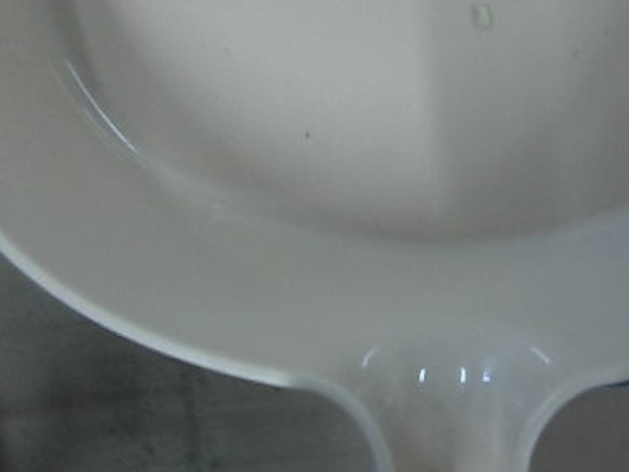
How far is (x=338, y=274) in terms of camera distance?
20.1cm

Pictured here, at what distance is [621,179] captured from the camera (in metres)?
0.202

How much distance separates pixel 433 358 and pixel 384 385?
0.014 metres

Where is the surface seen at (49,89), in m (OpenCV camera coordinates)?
(-0.068, -0.038, 0.206)

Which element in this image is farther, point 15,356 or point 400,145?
point 15,356

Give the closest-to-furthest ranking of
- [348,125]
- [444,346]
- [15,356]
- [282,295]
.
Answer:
[444,346] < [282,295] < [348,125] < [15,356]

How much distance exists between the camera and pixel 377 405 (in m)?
0.156

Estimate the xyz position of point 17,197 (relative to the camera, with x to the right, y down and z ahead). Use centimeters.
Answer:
(-6.4, -0.8, 17.1)

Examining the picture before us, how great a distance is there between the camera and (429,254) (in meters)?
0.208

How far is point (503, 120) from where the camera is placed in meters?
0.206

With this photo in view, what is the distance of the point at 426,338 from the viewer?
0.173 meters

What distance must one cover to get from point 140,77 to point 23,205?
59 millimetres

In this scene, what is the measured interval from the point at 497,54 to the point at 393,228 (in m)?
0.055

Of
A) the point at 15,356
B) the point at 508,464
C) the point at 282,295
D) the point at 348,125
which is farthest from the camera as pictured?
the point at 15,356

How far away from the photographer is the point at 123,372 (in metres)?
0.401

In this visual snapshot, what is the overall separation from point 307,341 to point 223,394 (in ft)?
0.775

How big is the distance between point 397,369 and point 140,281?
0.201ft

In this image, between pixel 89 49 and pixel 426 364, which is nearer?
pixel 426 364

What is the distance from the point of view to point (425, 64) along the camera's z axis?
206mm

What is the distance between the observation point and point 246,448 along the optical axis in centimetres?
40.1

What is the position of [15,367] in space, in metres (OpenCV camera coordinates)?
(-0.152, 0.068, 0.406)

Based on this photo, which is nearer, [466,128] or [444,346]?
[444,346]

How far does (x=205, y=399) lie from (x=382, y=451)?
26.1cm
